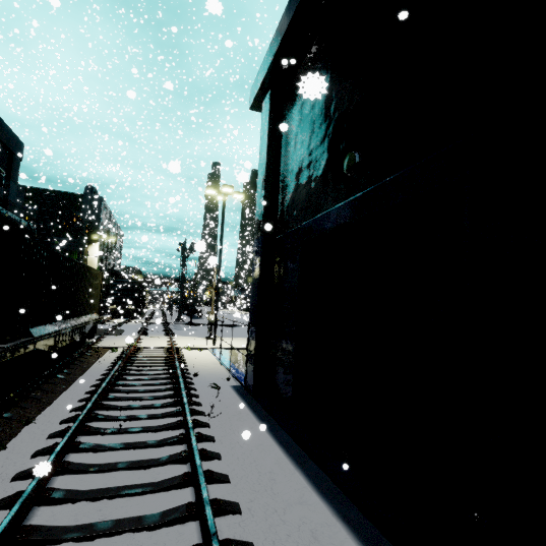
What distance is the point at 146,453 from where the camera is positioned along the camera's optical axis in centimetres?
575

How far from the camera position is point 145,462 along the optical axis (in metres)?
5.33

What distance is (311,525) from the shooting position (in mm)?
4186

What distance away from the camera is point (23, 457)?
18.1 ft

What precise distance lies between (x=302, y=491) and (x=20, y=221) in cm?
1782

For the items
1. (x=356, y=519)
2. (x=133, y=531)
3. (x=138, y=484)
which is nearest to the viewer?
(x=133, y=531)

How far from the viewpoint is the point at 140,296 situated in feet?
161

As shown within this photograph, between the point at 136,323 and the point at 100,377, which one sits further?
the point at 136,323

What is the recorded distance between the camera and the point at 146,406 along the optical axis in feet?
26.7

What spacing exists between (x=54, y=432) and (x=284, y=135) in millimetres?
9931

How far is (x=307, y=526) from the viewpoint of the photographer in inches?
164

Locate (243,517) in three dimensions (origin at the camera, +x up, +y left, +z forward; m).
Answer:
(-3.12, 0.37, 4.11)

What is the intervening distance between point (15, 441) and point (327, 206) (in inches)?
307

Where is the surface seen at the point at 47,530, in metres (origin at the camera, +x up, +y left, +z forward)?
(-2.87, 2.52, 3.62)

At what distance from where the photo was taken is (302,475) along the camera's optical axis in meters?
5.44

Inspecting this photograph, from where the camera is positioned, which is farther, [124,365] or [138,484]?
[124,365]

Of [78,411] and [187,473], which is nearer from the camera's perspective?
[187,473]

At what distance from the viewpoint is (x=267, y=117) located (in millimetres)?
10959

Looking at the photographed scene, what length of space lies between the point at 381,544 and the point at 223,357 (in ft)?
44.2

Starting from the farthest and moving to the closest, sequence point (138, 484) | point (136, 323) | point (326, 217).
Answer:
1. point (136, 323)
2. point (326, 217)
3. point (138, 484)

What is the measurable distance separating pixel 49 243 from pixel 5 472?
62.1 feet

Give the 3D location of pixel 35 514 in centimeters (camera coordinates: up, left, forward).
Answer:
(-296, 291, 398)

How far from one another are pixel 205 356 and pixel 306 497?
42.4 feet
